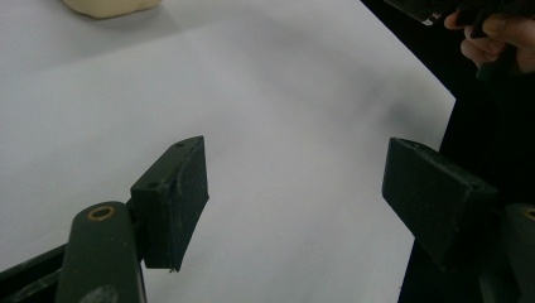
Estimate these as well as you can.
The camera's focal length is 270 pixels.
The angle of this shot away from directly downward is 40°.
